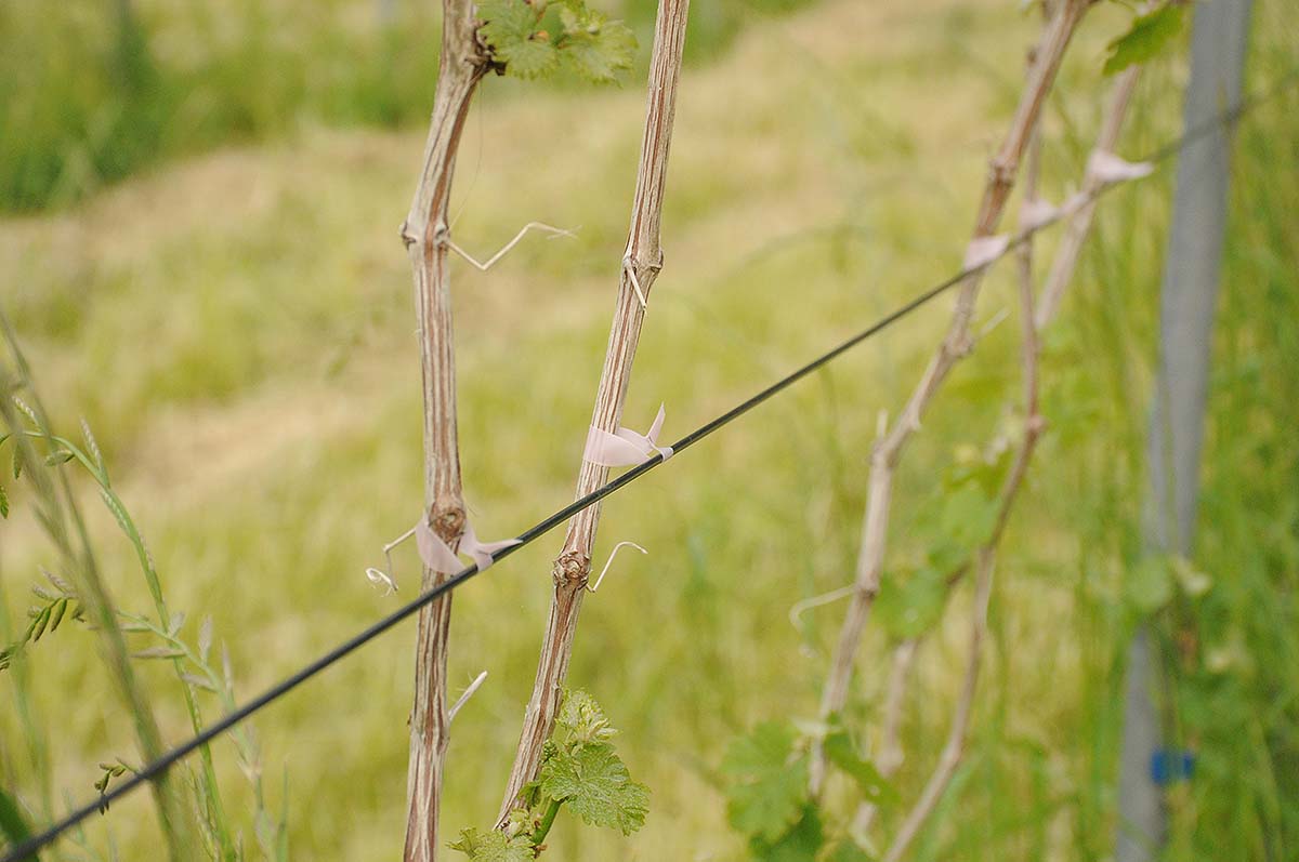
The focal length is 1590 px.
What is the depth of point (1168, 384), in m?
0.888
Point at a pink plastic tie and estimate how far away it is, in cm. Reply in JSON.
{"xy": [447, 556], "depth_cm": 48.6}
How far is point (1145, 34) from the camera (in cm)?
65.2
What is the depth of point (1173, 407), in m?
0.887
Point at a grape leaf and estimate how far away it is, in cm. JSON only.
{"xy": [765, 782], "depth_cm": 68.9}
